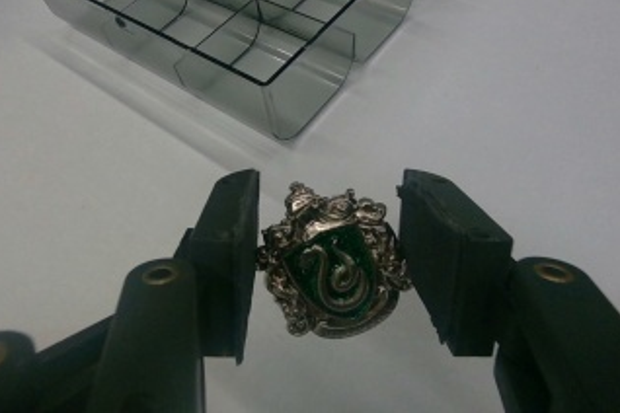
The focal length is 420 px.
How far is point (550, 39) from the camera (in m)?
0.215
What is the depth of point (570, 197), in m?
0.169
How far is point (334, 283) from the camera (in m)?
0.092
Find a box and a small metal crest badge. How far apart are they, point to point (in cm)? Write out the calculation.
Box: at (231, 14), depth: about 24.1 cm
Small metal crest badge: at (332, 265), depth: about 9.2 cm
Gap across the image: about 12.1 cm
Depth gap = 24.1 - 9.2 = 14.9 cm
Distance = sqrt(gap across the image^2 + depth gap^2) = sqrt(12.1^2 + 14.9^2) = 19.2 cm
